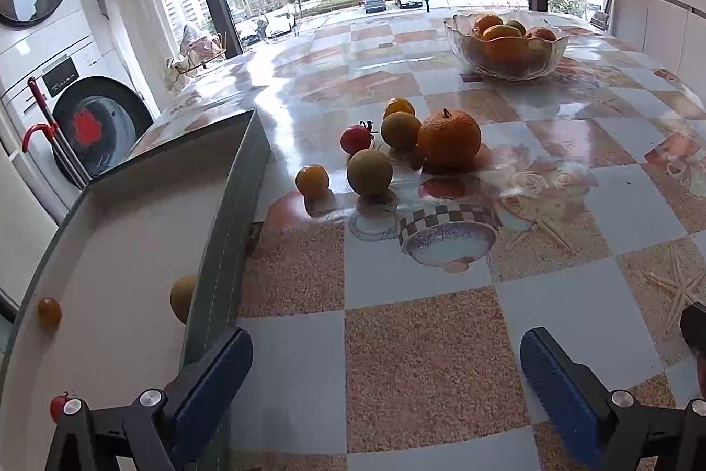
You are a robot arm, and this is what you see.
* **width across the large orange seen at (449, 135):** 4 cm
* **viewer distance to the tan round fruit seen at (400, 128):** 20 cm
